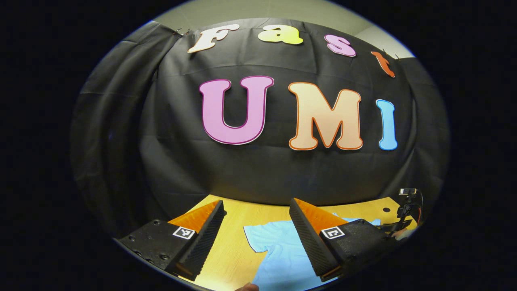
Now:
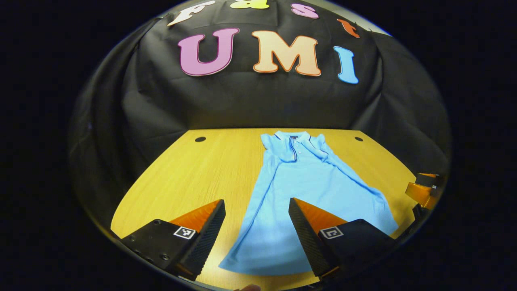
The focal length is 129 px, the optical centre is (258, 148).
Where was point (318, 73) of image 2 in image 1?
[359, 145]
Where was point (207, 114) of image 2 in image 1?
[231, 185]
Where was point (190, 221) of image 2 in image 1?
on the gripper
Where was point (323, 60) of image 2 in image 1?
[365, 124]
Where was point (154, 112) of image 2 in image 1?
[172, 169]
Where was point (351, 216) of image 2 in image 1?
out of view
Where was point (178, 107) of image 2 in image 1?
[199, 171]
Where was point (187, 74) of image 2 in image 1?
[211, 138]
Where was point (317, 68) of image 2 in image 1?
[359, 138]
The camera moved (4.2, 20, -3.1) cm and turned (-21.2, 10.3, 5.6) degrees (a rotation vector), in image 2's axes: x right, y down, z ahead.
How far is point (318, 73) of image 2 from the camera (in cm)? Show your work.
In image 1: (359, 145)
Lens distortion: too large to triangulate
Depth: about 48.1 cm
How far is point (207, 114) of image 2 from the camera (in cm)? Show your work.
In image 1: (231, 185)
Lens distortion: too large to triangulate
Depth: about 60.7 cm
